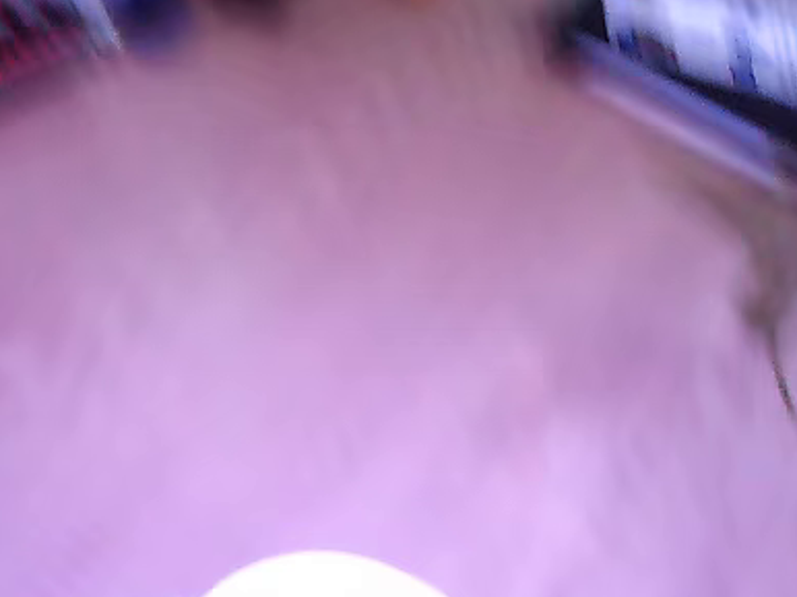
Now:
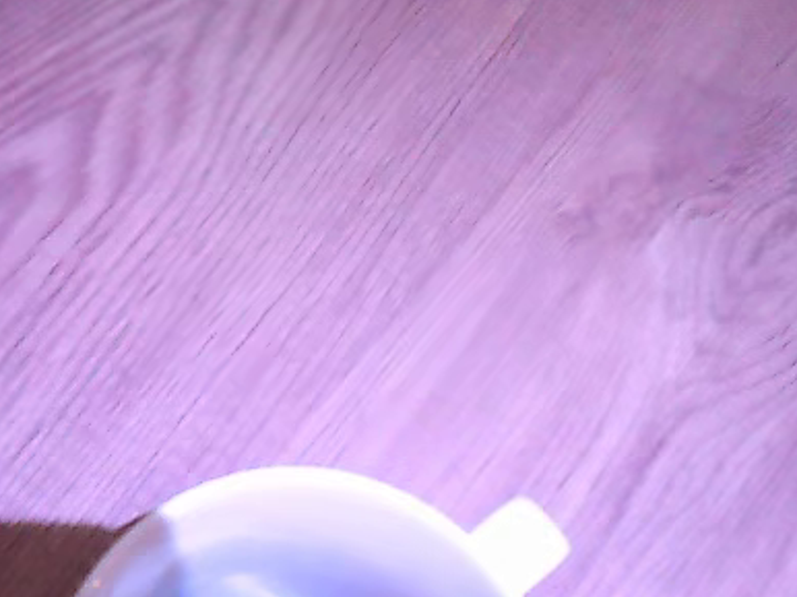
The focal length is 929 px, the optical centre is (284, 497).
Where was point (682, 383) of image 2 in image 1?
[589, 548]
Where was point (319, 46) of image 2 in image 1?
[267, 280]
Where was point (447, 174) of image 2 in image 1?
[378, 379]
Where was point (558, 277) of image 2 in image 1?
[477, 461]
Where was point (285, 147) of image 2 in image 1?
[241, 359]
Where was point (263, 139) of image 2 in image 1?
[222, 352]
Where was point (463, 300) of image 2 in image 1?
[397, 481]
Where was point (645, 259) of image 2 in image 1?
[549, 446]
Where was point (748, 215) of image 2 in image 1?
[632, 410]
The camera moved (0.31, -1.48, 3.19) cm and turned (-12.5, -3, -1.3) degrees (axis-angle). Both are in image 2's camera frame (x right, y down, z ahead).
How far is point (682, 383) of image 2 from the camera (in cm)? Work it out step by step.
Match in image 1: (589, 548)
Lens distortion: small
Without the rotation = (589, 548) rotated by (12.5, 3, 1.3) degrees = (649, 351)
Shift in x = 649 - 682 = -33 px
Pixels from centre = 649 - 284 = 365 px
Depth = (focal length × move right - pixels from centre × move ahead) / shift = (929 × 0.31 - 365 × 3.19) / (-33) = (287.99 - 1164.35) / (-33) = -876.36 / (-33) = 26.6 cm
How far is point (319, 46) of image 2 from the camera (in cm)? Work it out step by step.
Match in image 1: (267, 280)
Lens distortion: small
Without the rotation = (267, 280) rotated by (12.5, 3, 1.3) degrees = (324, 51)
Shift in x = 324 - 319 = 5 px, too small to triangulate
Depth ≈ 30.0 cm
